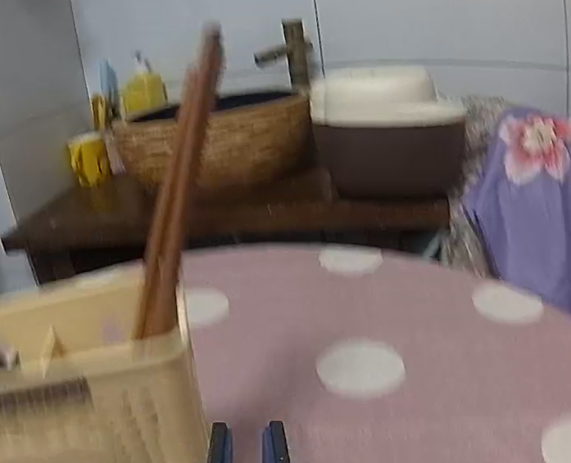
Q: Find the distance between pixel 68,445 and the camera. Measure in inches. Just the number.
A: 7.0
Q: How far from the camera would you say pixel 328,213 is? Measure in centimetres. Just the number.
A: 75.4
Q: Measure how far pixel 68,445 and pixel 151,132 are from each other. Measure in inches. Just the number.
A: 26.3
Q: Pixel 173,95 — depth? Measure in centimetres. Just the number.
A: 118.3
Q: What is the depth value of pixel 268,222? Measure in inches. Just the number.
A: 30.4
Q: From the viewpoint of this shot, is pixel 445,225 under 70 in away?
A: yes
